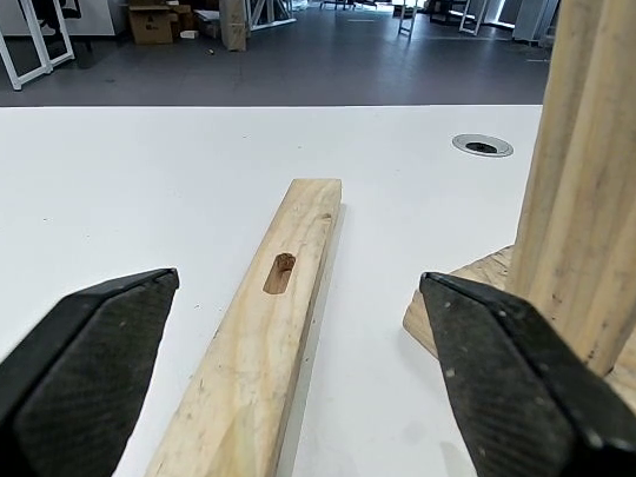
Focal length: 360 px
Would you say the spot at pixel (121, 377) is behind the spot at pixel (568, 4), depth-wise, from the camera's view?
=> No.
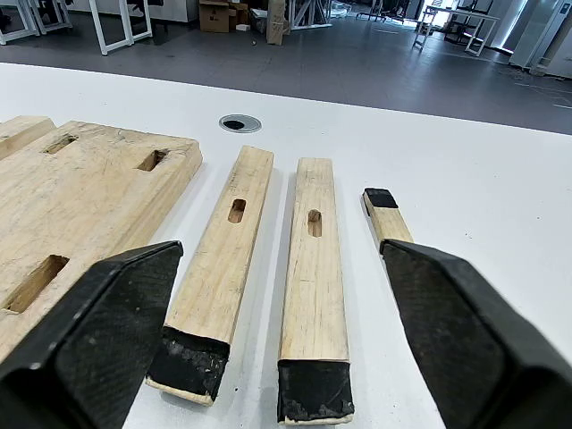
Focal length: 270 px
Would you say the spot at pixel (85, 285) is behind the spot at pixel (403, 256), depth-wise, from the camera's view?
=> No.
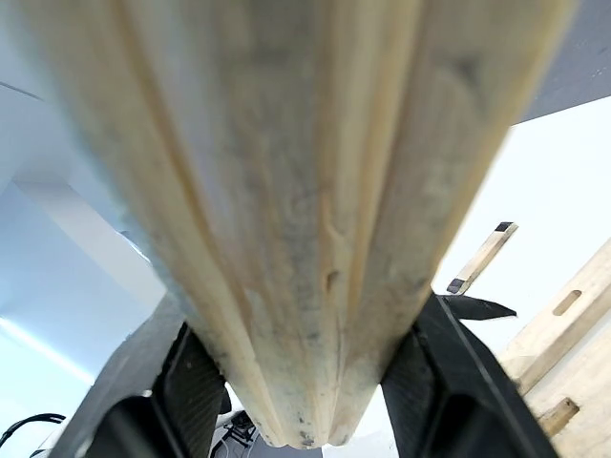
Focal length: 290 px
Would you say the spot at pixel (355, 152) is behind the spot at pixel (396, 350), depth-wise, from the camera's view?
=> No.
